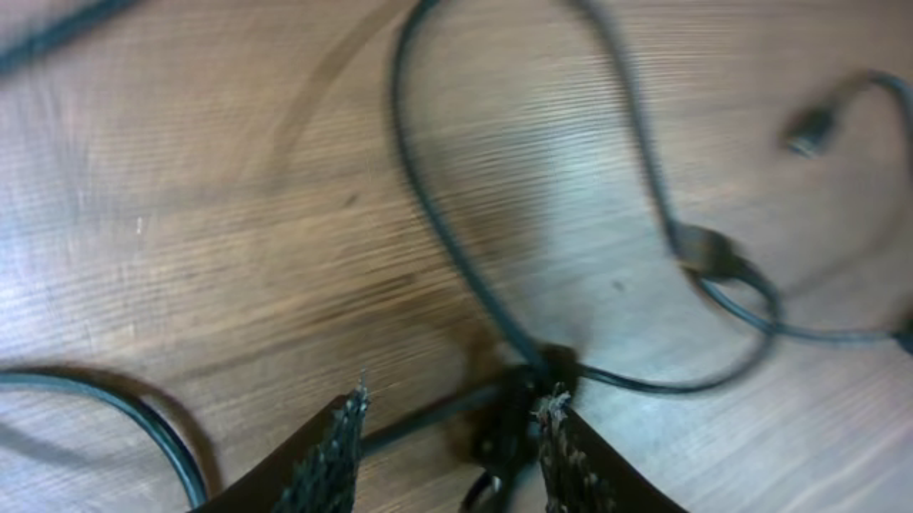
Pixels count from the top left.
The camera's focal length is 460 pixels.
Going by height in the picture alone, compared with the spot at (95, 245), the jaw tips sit lower.
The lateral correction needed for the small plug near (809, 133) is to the right.
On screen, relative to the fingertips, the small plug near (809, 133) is higher.
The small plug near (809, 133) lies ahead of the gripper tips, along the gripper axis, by 0.229 metres.
